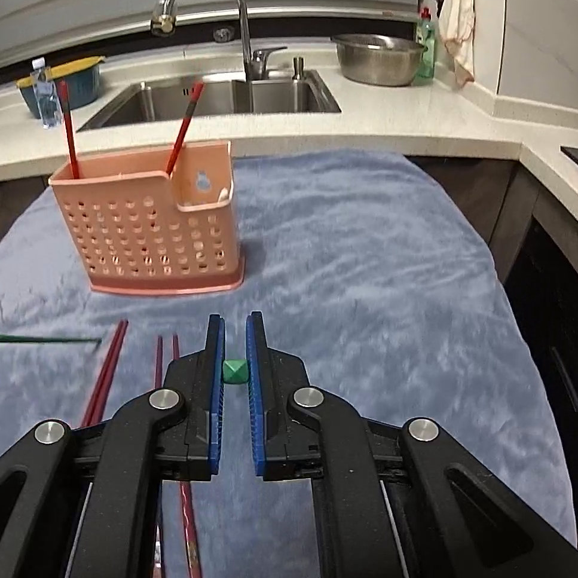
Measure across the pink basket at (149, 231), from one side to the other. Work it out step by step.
True size ~ 16.0 cm
Edges: (137, 149), (154, 294)
Apparent size = sqrt((154 - 137)**2 + (294 - 149)**2) = 146 px
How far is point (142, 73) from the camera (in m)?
1.101
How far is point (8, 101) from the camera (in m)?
1.161
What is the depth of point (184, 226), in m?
0.353
